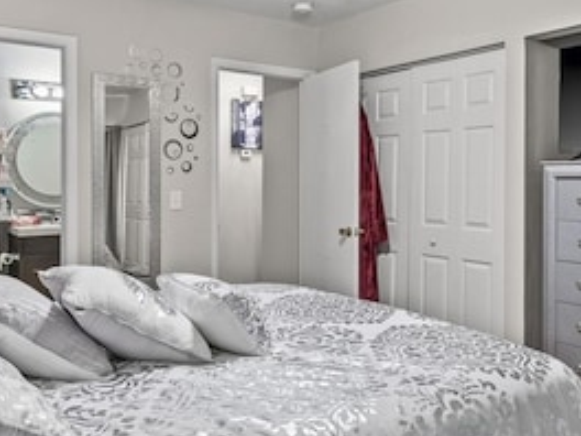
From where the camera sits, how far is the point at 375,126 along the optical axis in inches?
174

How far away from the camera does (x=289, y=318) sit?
2.29m

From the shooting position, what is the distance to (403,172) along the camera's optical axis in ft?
13.8

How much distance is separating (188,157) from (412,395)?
2997 millimetres

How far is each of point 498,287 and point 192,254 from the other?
1.93m

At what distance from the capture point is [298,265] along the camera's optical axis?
488 centimetres

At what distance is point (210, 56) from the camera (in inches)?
166

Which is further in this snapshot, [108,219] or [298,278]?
[298,278]

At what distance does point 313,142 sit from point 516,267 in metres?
1.70

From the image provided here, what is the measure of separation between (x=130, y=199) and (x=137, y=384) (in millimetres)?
2624

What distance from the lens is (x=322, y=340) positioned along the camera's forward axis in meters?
1.98

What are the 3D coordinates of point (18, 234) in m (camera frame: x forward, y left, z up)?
(3.99, 1.64, -0.09)

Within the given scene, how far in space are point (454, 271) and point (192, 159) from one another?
71.0 inches

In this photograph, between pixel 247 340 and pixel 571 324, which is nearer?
pixel 247 340

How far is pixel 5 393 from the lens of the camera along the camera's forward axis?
119 cm

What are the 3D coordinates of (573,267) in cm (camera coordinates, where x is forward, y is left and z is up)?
(321, -143, -24)

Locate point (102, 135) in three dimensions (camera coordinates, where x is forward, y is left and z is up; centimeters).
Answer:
(386, 111, 50)

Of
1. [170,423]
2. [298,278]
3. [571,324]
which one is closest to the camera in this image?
[170,423]

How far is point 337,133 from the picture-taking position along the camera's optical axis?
14.2 feet

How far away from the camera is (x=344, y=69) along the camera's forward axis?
4232 millimetres

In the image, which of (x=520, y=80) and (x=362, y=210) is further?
(x=362, y=210)

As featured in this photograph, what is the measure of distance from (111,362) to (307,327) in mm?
657

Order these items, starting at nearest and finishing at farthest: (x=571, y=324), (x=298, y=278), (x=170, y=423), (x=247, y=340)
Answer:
1. (x=170, y=423)
2. (x=247, y=340)
3. (x=571, y=324)
4. (x=298, y=278)
